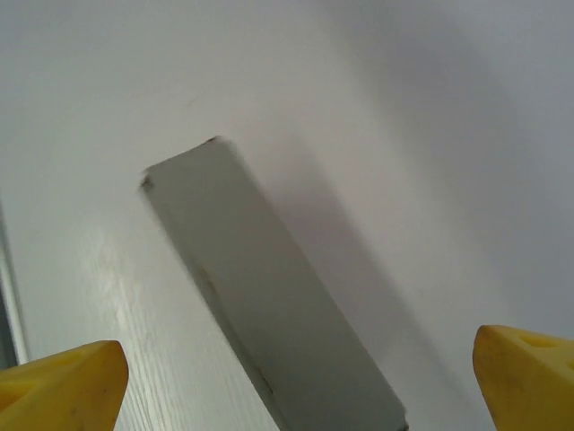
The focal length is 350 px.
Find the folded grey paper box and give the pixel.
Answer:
[261,297]

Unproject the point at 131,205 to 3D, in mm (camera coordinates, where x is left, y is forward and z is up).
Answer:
(117, 260, 7)

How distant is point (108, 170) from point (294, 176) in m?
0.144

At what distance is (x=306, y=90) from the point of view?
0.295 metres

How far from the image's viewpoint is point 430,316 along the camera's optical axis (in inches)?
9.65

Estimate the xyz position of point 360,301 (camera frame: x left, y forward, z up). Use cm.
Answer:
(-5.0, 24.7, -6.1)

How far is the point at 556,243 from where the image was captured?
261 millimetres

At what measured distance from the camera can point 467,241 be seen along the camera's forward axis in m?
0.261

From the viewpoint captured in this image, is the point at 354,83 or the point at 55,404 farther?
the point at 354,83

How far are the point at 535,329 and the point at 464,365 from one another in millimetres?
59

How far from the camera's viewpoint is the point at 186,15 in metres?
0.310

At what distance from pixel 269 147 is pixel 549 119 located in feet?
0.777

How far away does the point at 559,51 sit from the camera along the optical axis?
0.311 metres

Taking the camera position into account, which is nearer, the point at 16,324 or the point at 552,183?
the point at 16,324

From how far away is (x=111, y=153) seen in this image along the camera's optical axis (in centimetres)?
27.2

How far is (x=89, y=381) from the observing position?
7.9cm

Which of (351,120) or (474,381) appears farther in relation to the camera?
(351,120)

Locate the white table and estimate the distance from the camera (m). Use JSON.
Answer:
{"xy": [430, 135], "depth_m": 0.286}

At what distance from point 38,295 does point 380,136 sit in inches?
11.03
